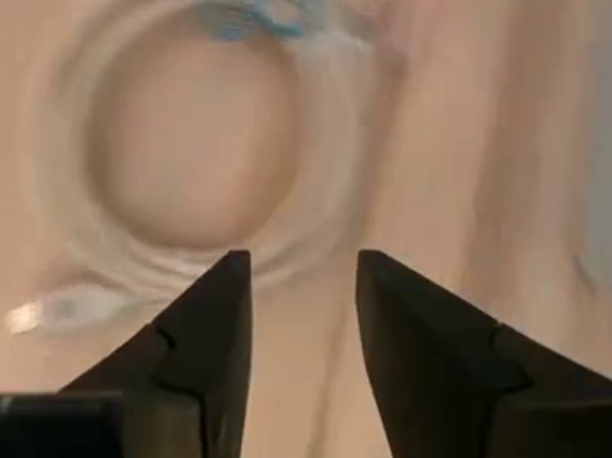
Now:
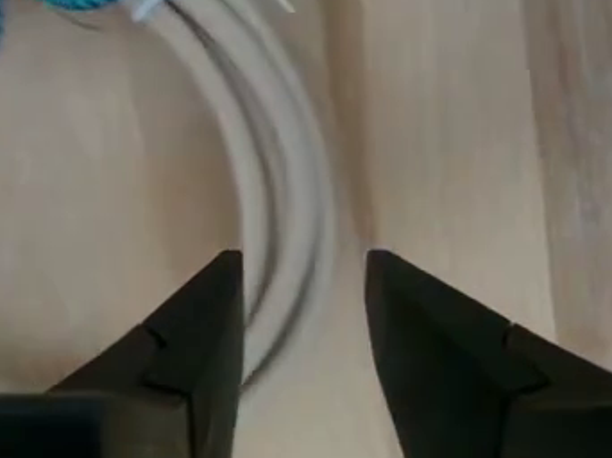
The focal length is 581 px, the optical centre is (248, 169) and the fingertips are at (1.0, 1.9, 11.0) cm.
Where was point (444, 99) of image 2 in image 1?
[433, 169]
